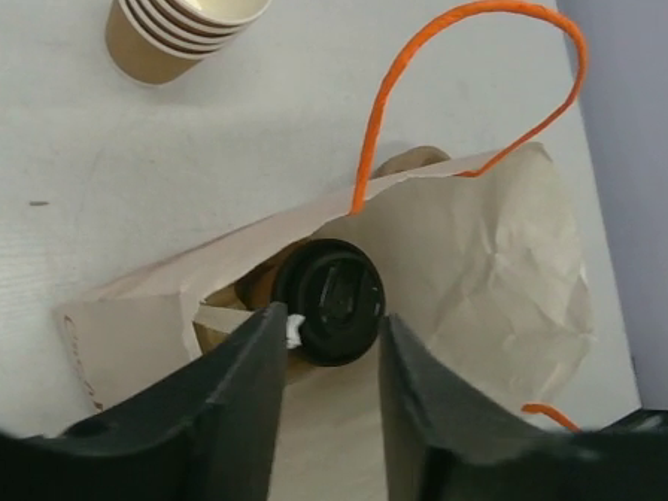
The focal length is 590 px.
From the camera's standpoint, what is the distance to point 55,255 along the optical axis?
1.382ft

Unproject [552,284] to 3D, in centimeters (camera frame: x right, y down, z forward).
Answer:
(12.5, 1.9, 33.2)

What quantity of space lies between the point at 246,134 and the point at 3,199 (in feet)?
0.655

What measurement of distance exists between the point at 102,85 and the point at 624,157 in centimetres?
71.6

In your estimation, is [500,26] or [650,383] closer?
[500,26]

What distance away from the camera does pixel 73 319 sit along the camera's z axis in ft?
1.173

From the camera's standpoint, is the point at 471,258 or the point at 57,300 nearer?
the point at 471,258

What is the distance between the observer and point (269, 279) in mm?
413

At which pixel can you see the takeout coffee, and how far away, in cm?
(331, 300), 39.8 cm

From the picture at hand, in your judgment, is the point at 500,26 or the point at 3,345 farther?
the point at 500,26

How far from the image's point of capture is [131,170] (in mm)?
460

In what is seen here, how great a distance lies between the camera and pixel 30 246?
0.413 metres

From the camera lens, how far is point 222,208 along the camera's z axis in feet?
1.634

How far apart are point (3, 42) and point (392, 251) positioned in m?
0.316

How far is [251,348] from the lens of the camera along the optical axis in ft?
0.362

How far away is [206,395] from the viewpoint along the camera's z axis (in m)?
0.088

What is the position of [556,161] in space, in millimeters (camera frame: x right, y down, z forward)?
(299, -118, 776)

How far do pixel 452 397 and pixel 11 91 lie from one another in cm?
43.5
